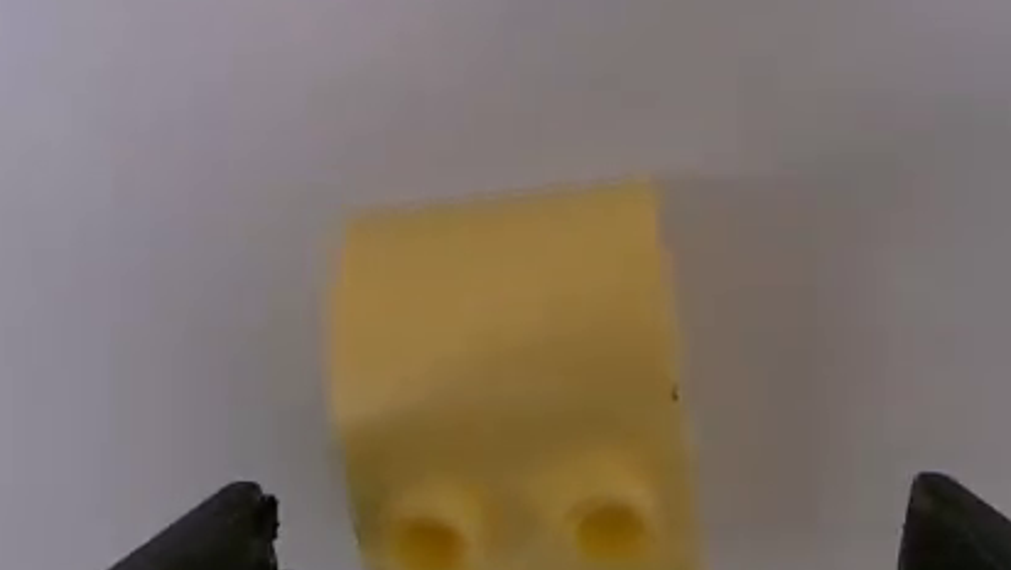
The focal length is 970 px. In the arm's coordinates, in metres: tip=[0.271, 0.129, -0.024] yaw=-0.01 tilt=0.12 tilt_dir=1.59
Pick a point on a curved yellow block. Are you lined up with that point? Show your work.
Curved yellow block: pixel (511, 345)
Spot straight below the gripper: (591, 534)
Error right in the image ≈ -0.006 m
Error up in the image ≈ 0.025 m
Image right, in the arm's axes = (cos(yaw), sin(yaw)) = (cos(-0.01), sin(-0.01)) = (1.000, -0.010)
Image up, in the arm's axes = (-sin(yaw), cos(yaw)) = (0.010, 1.000)
Move = error right × image right + error up × image up = -0.006 × (1.000, -0.010) + 0.025 × (0.010, 1.000) = (-0.006, 0.025) m
New position = tip + move = (0.271, 0.129) + (-0.006, 0.025) = (0.265, 0.154) m
Distance to move = √((-0.006)² + 0.025²) = 0.026 m
Lined up (within 0.02 m)? 0.026 ≥ 0.02, so no
